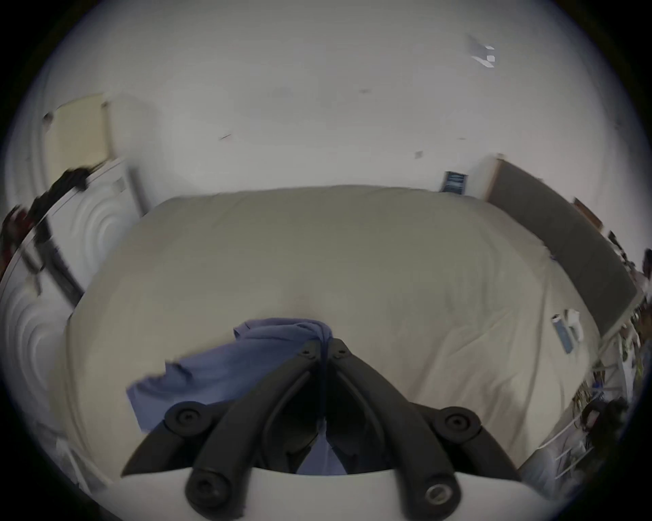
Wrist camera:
Operator: Compute the depth of pixel (323, 118) in camera coordinates. [cm] Reply in plain English.
Robot: It's 70.4 cm away.
Operator: Compute the depth of pixel (285, 186) in camera coordinates. [cm] Reply in plain English.
Robot: It's 90.4 cm away.
Operator: Compute the depth of pixel (256, 402) in camera coordinates. [cm] Reply in plain English.
Robot: It's 5.4 cm away.
Operator: Compute the depth of pixel (221, 287) in camera coordinates. [cm] Reply in plain English.
Robot: It's 38.2 cm away.
Operator: Compute the depth of pixel (259, 238) in camera coordinates. [cm] Reply in plain English.
Robot: It's 51.9 cm away.
